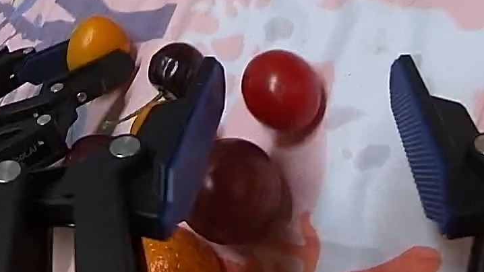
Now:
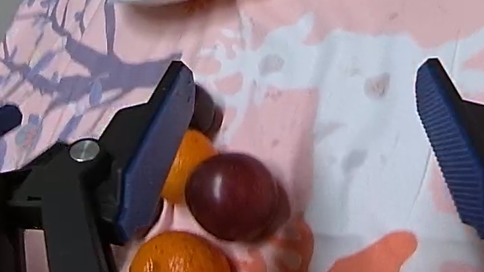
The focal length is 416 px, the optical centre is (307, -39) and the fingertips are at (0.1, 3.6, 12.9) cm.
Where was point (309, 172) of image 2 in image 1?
[319, 166]
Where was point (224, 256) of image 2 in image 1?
[215, 257]
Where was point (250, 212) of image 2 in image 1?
[249, 210]
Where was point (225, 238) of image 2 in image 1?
[216, 236]
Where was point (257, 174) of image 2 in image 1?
[260, 166]
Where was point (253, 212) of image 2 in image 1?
[252, 210]
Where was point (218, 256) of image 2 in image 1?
[208, 257]
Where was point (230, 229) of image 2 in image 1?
[222, 227]
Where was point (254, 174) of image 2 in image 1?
[256, 165]
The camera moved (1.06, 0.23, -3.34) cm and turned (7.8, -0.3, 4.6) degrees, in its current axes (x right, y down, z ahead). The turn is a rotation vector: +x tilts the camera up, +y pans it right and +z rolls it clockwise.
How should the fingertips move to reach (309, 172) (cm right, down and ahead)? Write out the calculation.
Same point in image 1: (319, 166)
Lens distortion: large, but it has little effect on this depth
Corrected for the turn = (319, 166) rotated by (-7.8, 0.3, -4.6) degrees = (342, 240)
Parallax in y = 240 - 172 = 68 px
Pixels from centre = 240 - (-39) = 279 px
Depth = (focal length * move down - pixels from centre * move ahead) / parallax = (416 * 0.23 - 279 * (-3.34)) / 68 = (95.68 - (-931.86)) / 68 = 1027.54 / 68 = 15.1 cm
Right of the camera ≈ 0.1 cm
Down from the camera ≈ 8.4 cm
From the fingertips = (right, down, depth) - fingertips = (0.1, 8.4, 15.1) - (0.1, 3.6, 12.9) = (0.0, 4.8, 2.2) cm
Between the fingers? no
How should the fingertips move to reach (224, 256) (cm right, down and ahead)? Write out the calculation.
Same point in image 1: (215, 257)
Lens distortion: large, but it has little effect on this depth
Corrected for the turn = (215, 257) rotated by (-7.8, 0.3, -4.6) degrees = (236, 359)
Parallax in y = 359 - 256 = 103 px
Pixels from centre = 359 - (-39) = 398 px
Depth = (focal length * move down - pixels from centre * move ahead) / parallax = (416 * 0.23 - 398 * (-3.34)) / 103 = (95.68 - (-1329.32)) / 103 = 1425 / 103 = 13.8 cm
Right of the camera ≈ -3.5 cm
Down from the camera ≈ 12.2 cm
From the fingertips = (right, down, depth) - fingertips = (-3.5, 12.2, 13.8) - (0.1, 3.6, 12.9) = (-3.6, 8.6, 0.9) cm
Between the fingers? no
